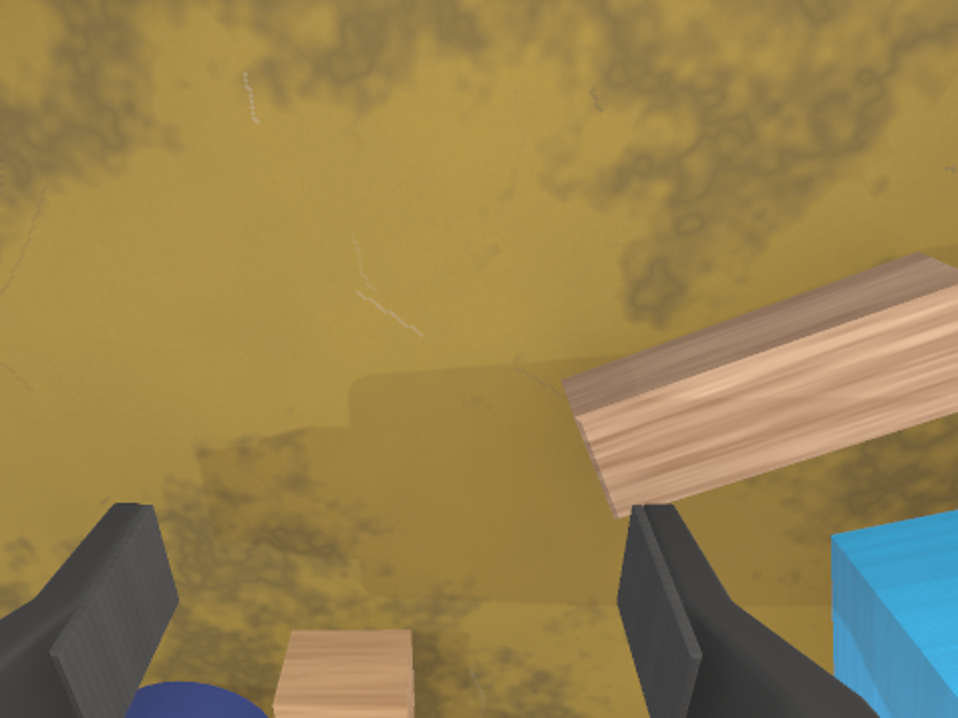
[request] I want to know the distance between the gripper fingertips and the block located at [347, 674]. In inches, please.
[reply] ~1.5 inches.
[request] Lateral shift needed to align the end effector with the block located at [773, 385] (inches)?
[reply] Right by 2.4 inches.
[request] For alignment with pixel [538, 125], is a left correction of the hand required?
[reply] No.
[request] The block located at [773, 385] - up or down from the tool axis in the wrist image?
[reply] Up.
